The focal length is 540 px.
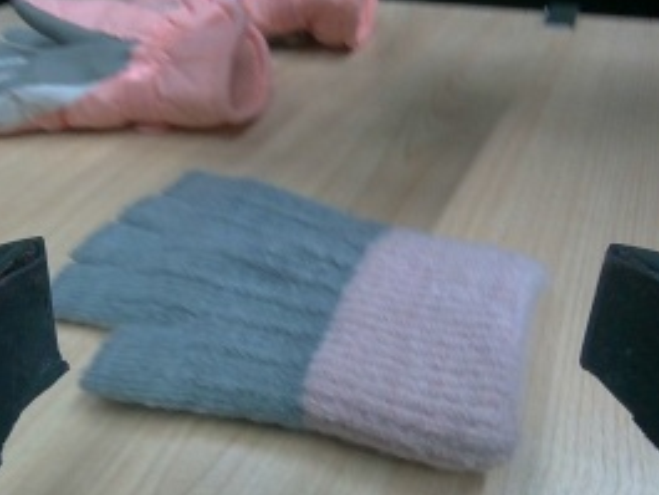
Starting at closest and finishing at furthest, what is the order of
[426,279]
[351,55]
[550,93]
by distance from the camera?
[426,279], [550,93], [351,55]

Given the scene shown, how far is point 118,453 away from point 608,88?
309 millimetres

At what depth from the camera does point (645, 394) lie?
0.281ft

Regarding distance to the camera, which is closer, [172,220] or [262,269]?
[262,269]

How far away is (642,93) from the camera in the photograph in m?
0.310

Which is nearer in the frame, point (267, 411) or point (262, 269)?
point (267, 411)

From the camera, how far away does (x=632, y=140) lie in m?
0.268

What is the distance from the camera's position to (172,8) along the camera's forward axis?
31.0 centimetres

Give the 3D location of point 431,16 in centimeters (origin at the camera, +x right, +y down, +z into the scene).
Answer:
(7.8, -18.0, 42.8)

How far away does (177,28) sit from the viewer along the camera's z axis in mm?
284

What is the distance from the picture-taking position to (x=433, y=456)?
13.2 cm

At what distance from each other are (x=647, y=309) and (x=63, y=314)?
165 millimetres

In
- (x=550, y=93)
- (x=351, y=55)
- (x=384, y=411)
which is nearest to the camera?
(x=384, y=411)

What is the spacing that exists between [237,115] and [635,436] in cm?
20.8

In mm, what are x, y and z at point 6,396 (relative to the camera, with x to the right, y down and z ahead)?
(-46, 21, 72)

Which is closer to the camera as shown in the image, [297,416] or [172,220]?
[297,416]

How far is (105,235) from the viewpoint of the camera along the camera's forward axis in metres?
0.202

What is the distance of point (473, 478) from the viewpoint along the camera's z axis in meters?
0.138

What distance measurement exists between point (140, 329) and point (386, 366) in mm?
78

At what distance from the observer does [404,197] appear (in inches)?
9.21

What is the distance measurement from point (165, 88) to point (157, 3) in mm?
146

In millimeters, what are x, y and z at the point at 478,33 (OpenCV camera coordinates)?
(104, -152, 395)

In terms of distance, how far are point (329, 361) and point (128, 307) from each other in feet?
0.240
